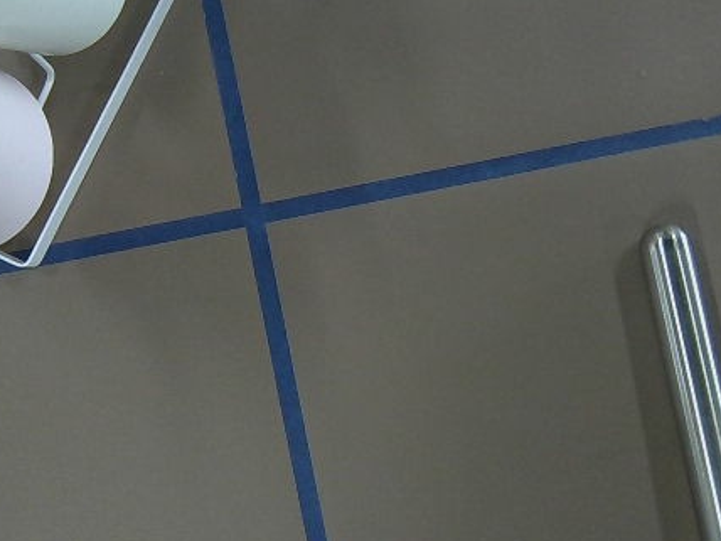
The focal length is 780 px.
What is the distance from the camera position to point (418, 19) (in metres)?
0.393

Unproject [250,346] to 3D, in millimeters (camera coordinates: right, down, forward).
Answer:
(-55, 38, 390)

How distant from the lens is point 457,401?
1.292 feet

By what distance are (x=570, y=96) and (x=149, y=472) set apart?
0.282 m

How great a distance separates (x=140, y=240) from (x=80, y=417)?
9.3 centimetres

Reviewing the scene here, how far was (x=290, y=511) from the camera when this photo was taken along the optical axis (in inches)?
15.37

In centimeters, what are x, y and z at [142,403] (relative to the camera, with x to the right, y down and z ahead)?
(-10.8, 6.6, 38.8)

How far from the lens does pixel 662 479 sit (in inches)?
15.68

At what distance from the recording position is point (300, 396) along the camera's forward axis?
0.391m

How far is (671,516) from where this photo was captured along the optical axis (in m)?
0.398

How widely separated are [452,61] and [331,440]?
0.654 feet

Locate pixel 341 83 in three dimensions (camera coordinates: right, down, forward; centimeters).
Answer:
(-1.0, -9.3, 39.2)

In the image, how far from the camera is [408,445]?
15.46 inches

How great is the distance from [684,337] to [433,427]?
13.1 centimetres

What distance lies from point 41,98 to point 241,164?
102 mm

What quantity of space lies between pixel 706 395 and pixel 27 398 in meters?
0.335

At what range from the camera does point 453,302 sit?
1.292ft

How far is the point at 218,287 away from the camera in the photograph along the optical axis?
38.9 centimetres
